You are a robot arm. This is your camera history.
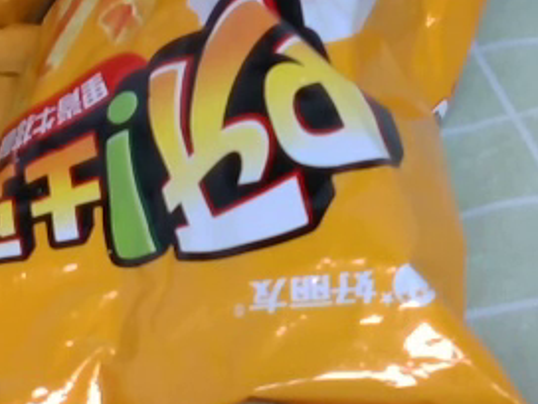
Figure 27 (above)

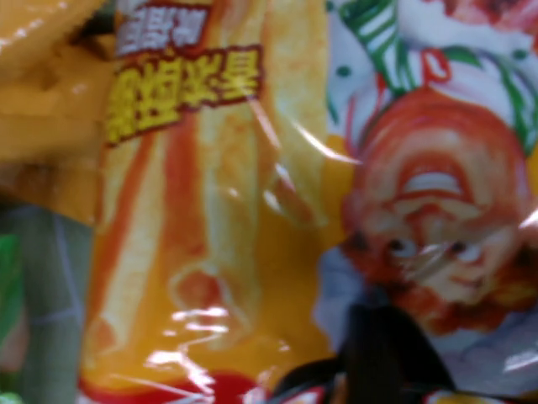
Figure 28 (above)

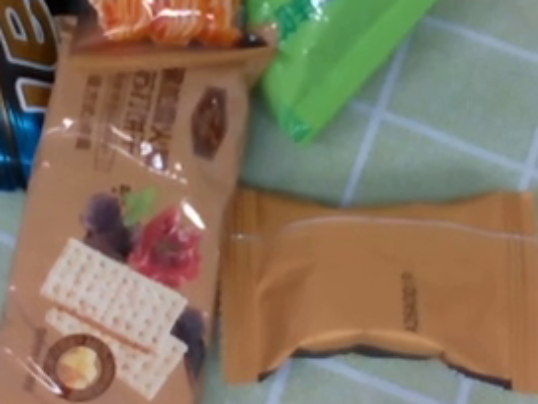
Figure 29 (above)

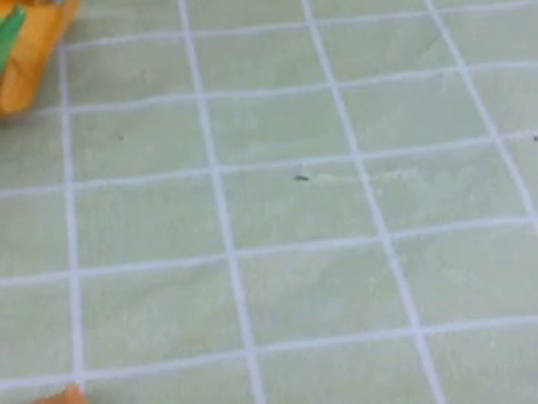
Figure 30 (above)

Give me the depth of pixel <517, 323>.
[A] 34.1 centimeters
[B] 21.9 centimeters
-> A
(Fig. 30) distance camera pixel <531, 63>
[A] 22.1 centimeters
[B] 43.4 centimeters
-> B
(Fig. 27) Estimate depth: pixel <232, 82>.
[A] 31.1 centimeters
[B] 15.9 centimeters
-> A
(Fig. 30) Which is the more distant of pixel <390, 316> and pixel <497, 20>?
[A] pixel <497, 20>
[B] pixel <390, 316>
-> A
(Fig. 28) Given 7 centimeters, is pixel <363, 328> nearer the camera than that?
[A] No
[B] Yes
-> A
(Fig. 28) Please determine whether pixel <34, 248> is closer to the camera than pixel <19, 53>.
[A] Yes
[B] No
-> B
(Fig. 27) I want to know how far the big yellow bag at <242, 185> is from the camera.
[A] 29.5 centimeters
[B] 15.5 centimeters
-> A
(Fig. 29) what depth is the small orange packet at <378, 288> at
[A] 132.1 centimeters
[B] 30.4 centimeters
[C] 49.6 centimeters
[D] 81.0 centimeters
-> B
